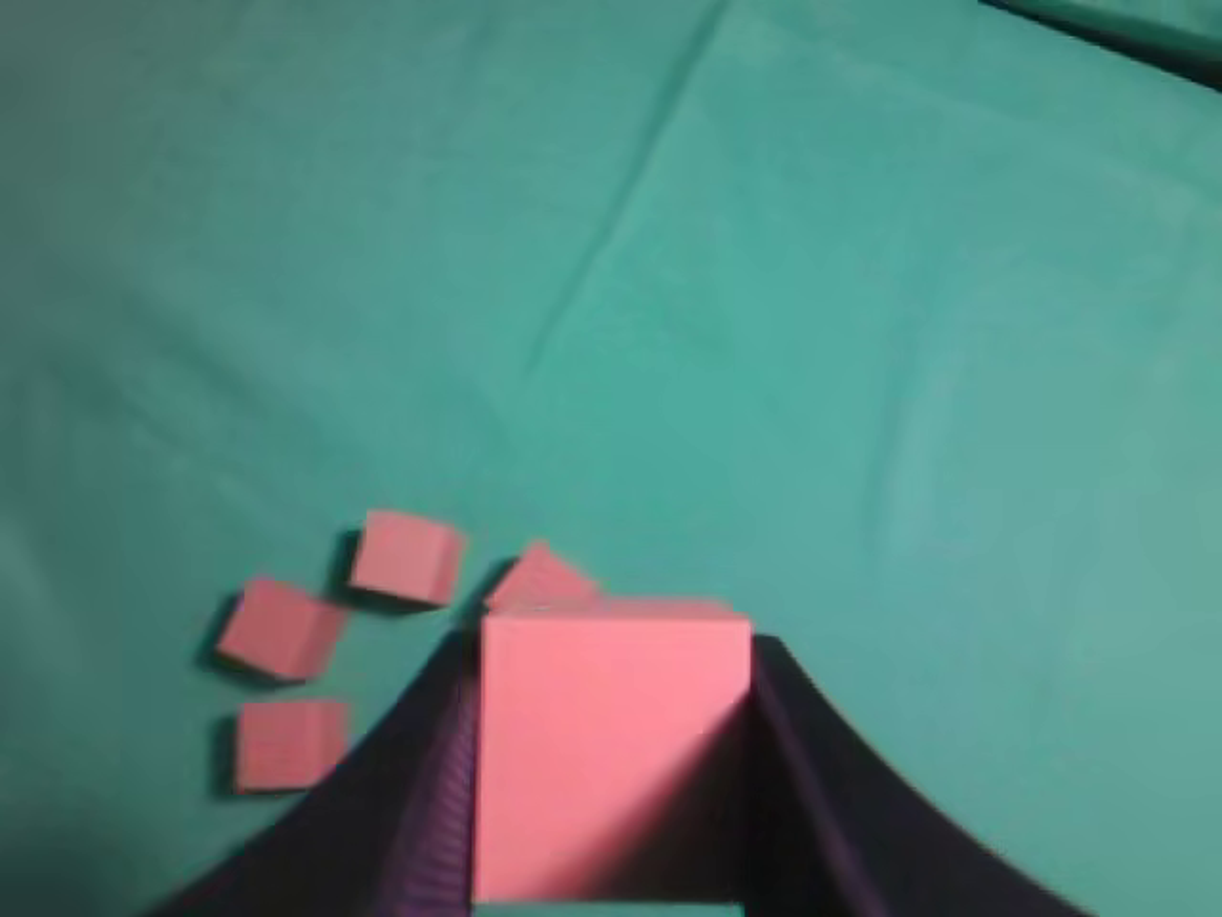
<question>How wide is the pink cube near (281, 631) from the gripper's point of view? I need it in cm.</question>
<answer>4.0 centimeters</answer>
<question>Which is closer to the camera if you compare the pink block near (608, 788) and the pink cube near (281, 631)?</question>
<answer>The pink block is closer.</answer>
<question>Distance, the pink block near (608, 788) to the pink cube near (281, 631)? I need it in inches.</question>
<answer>About 11.2 inches.</answer>
